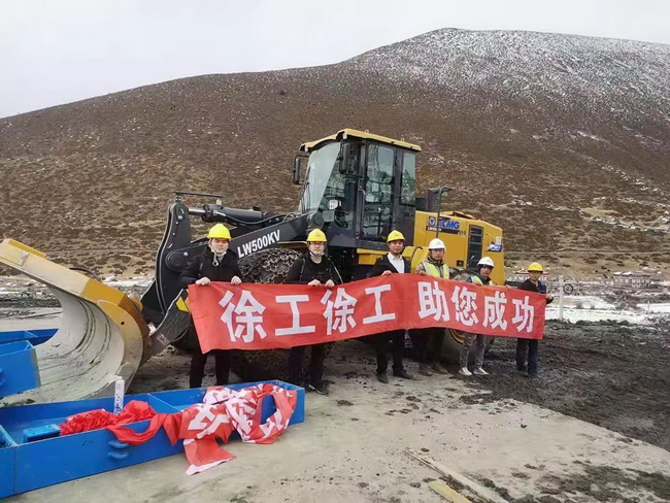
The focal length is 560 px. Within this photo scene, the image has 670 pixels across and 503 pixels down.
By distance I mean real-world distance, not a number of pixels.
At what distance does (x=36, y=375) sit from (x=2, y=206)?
104ft

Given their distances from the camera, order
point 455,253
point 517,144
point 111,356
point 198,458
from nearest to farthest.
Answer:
point 198,458, point 111,356, point 455,253, point 517,144

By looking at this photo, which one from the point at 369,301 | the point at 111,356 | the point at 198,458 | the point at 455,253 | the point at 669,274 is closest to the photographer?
the point at 198,458

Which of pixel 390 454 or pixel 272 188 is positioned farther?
pixel 272 188

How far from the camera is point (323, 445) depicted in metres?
4.63

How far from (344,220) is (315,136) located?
3404cm

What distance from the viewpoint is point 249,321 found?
5723 mm

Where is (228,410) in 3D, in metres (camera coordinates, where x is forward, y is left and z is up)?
(4.51, 0.85, -1.27)

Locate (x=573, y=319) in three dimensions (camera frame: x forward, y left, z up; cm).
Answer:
(1312, -554, -157)

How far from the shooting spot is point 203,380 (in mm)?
6430

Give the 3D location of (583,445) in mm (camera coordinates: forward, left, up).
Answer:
(4969, -2191, -1710)

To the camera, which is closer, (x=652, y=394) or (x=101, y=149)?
(x=652, y=394)

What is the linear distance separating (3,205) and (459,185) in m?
26.9

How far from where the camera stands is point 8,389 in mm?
4051

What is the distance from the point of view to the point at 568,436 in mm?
5191

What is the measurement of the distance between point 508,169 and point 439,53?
30782mm

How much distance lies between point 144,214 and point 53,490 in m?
27.5

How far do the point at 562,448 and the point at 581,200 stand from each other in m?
34.9

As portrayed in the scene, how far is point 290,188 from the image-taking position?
111 feet

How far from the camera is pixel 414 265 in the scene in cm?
776

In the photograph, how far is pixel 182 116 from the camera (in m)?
42.7

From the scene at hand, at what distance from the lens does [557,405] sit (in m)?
6.26

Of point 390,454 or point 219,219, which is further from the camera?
point 219,219
